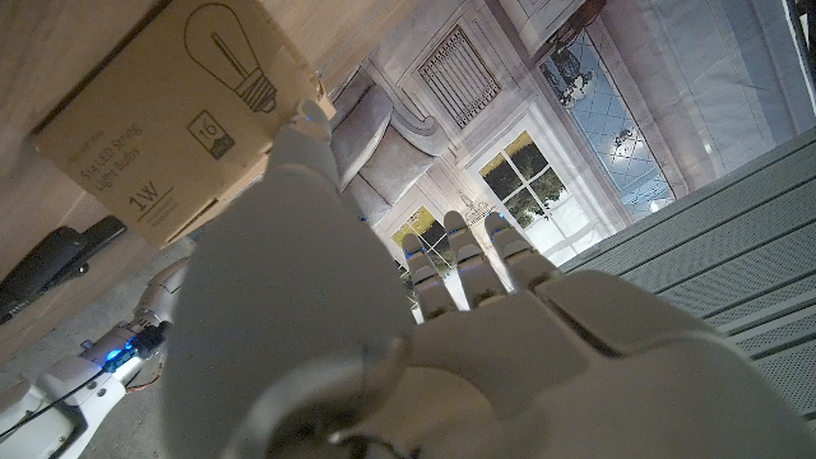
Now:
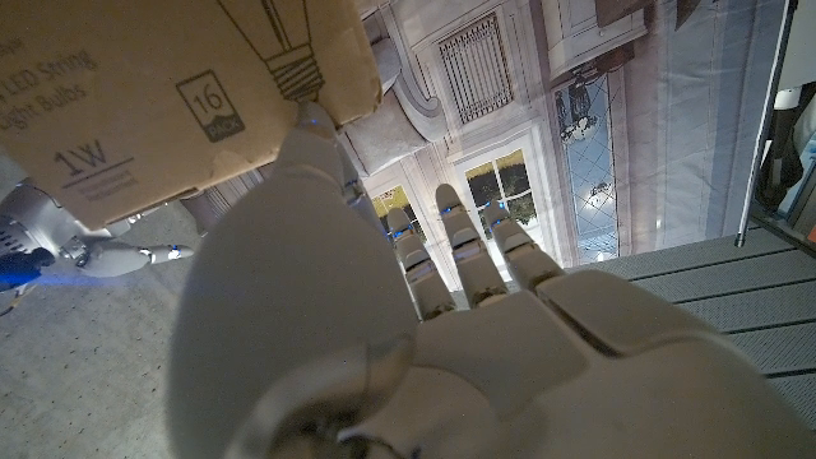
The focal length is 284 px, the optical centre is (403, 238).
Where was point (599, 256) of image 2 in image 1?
[653, 206]
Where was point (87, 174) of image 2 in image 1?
[149, 207]
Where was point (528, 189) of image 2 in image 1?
[546, 164]
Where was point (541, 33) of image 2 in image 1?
[506, 23]
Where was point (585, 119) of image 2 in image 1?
[580, 77]
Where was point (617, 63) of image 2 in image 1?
[591, 15]
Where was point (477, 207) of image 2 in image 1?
[501, 200]
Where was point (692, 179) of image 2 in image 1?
[728, 88]
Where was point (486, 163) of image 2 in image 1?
[496, 156]
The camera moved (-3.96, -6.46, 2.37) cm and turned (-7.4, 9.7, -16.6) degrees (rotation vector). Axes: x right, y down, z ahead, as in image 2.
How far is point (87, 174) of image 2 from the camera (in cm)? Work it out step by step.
Same point in image 1: (149, 207)
Lens distortion: small
With the camera's turn undone = (149, 207) rotated by (7.4, -9.7, 16.6) degrees = (63, 61)
Shift in y = 61 - 174 = -113 px
Pixels from centre = 61 - 238 = -177 px
Depth = (focal length × move down - pixels from centre × move ahead) / shift = (284 × (-6.46) - (-177) × 2.37) / (-113) = (-1834.64 - (-419.49)) / (-113) = -1415.15 / (-113) = 12.5 cm
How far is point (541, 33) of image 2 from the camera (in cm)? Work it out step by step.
Same point in image 1: (506, 23)
Lens distortion: small, but non-square pixels can throw off triangulation
Estimated depth ≈ 66.5 cm
